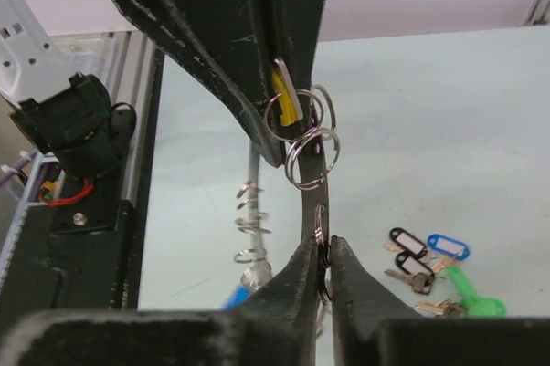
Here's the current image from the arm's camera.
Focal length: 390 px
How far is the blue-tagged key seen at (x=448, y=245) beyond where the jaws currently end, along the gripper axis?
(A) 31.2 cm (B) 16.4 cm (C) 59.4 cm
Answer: (B) 16.4 cm
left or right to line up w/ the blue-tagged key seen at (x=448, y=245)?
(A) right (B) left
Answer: (A) right
